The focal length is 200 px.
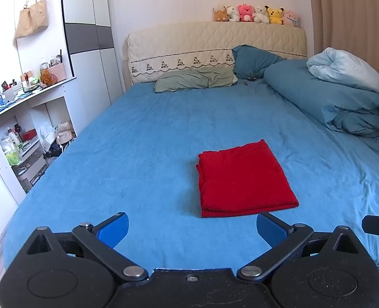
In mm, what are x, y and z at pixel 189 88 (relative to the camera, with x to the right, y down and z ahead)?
(-2, -513, 1499)

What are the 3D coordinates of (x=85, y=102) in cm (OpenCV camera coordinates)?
(-72.9, -37.2, 124.1)

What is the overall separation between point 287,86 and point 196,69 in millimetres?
836

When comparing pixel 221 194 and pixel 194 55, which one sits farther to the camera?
pixel 194 55

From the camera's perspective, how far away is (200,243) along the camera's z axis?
0.352m

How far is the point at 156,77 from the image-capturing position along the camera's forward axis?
1782 mm

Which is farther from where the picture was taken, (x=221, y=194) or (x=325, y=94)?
(x=325, y=94)

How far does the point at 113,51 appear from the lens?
1628 mm

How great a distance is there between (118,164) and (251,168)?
42.3 cm

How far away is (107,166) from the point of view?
2.085ft

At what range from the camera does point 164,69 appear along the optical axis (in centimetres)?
174.4

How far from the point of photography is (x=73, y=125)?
111.4 cm

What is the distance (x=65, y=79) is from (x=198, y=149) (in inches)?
39.84

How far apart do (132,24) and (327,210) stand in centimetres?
202.1

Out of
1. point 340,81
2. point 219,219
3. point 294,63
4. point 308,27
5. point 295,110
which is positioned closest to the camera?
point 219,219

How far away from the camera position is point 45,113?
3.707ft

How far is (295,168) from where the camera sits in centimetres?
51.2
